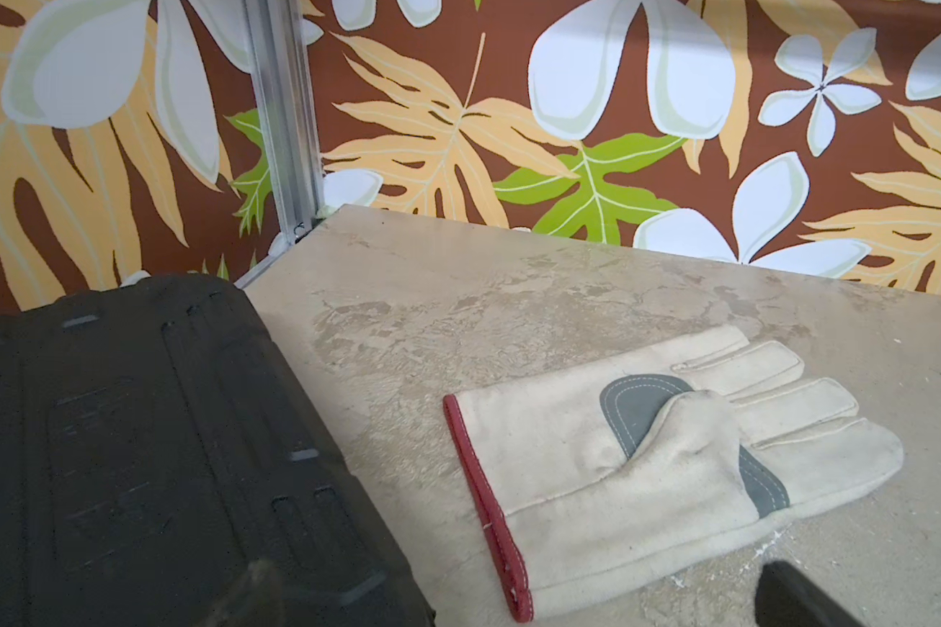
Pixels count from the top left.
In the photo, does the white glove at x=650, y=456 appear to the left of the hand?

nope

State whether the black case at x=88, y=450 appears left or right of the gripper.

left

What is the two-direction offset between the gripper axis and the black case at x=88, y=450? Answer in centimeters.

left by 15.0 centimeters, then down by 2.6 centimeters

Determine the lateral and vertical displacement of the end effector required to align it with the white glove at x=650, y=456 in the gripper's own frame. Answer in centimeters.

right by 6.9 centimeters, then down by 8.9 centimeters

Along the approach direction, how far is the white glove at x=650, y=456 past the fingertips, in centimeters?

13.6 centimeters

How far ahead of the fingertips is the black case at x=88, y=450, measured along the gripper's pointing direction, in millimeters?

68 millimeters

